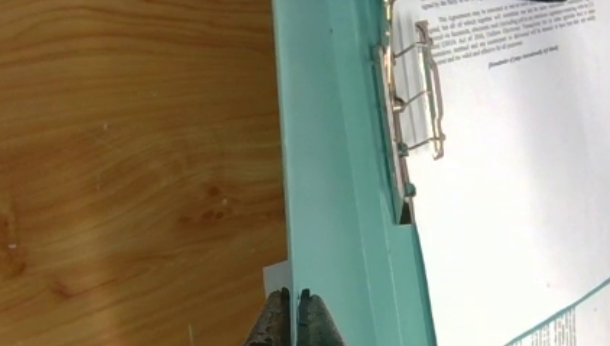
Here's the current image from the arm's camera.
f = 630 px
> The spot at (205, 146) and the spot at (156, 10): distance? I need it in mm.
60 millimeters.
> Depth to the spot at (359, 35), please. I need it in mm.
316 millimeters.
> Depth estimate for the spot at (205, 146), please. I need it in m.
0.281 meters.
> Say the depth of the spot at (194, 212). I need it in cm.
27.9 centimeters.
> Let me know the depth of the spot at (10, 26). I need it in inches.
9.3 inches.
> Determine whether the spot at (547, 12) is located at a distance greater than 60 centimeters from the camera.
No.
